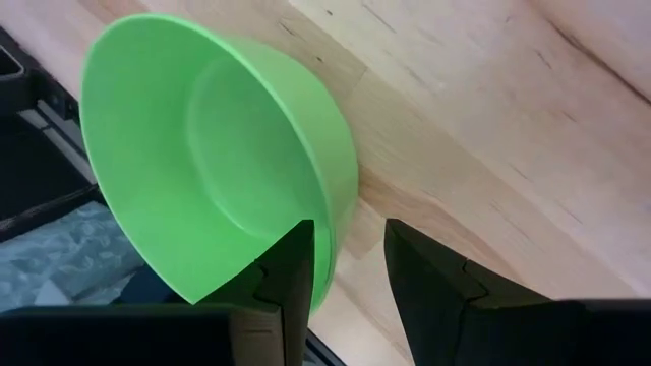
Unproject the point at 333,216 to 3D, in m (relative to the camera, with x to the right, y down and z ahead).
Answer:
(0.002, 0.009, 0.090)

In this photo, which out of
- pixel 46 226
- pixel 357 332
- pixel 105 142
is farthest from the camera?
pixel 46 226

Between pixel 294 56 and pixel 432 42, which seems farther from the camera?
pixel 294 56

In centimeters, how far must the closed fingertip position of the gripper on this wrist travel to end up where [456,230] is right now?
4.2

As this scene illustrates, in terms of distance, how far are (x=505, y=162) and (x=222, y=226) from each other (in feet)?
0.441

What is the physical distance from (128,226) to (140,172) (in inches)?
1.00

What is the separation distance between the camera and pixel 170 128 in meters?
0.156

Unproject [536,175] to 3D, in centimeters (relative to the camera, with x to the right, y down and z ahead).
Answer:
(6.6, -0.2, 10.3)

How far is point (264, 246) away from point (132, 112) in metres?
0.086

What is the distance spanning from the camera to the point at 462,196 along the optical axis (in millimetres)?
118

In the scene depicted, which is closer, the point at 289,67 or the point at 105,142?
the point at 289,67

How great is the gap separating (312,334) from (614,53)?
186 mm

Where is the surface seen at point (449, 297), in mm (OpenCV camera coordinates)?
(25, 23, 65)

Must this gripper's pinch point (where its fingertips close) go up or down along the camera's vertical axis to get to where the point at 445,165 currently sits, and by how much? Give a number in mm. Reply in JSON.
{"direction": "up", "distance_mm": 24}

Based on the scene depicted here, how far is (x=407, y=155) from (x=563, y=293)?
0.072 m

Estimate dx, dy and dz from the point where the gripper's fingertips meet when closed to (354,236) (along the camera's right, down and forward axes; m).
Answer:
(0.003, 0.006, 0.040)

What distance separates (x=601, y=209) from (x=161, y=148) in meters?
0.173

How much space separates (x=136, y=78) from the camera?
128mm

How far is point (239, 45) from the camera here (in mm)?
90

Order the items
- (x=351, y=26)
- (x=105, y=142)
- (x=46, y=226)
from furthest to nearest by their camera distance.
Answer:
(x=46, y=226) > (x=105, y=142) > (x=351, y=26)

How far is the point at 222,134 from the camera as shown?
160mm

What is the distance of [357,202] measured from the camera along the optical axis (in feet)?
0.462

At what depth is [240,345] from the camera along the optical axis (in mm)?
37

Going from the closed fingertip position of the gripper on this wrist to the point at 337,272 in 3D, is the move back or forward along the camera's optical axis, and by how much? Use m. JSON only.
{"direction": "forward", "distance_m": 0.056}

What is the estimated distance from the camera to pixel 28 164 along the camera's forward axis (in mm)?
2044

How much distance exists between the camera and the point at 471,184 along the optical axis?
0.374 ft

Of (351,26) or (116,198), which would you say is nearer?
(351,26)
